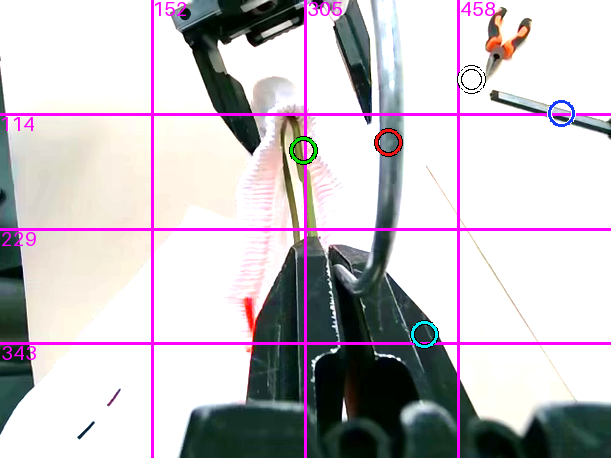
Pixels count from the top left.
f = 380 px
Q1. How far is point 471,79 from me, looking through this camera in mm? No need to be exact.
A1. 467 mm

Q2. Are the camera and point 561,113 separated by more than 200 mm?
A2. yes

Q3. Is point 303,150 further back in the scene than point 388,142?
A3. yes

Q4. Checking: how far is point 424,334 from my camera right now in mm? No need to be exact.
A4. 62 mm

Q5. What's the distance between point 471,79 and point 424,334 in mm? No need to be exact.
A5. 491 mm

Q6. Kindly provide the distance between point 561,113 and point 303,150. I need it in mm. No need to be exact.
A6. 446 mm

